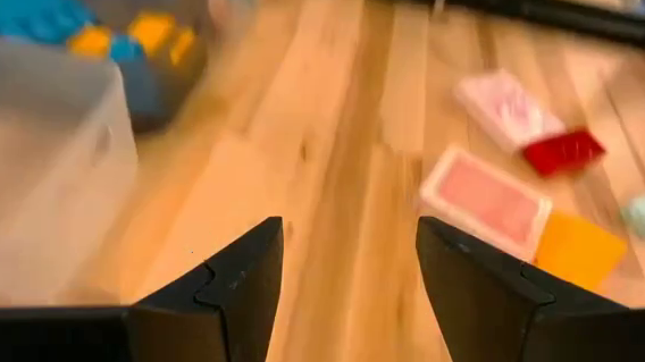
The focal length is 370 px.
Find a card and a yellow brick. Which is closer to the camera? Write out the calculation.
Card: pixel (485, 202), depth ~ 28.2 cm
Yellow brick: pixel (581, 252), depth ~ 23.7 cm
Compare the depths: 23.7 < 28.2
Closer to the camera: yellow brick
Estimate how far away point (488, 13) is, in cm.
50.3
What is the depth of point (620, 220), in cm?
30.9
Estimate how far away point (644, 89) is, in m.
0.440
